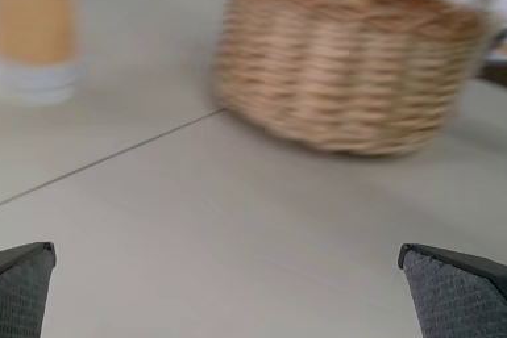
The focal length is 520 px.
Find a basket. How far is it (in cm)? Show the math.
Location: (352, 79)
Edges: (221, 31), (493, 31)
Apparent size = 493 − 221 = 272 px
True size ≈ 20.0 cm
Distance = focal length × true size / apparent size = 520 × 20.0 / 272 = 38.2 cm
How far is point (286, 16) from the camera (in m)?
0.351
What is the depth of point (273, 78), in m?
0.374
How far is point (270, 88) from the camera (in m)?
0.380
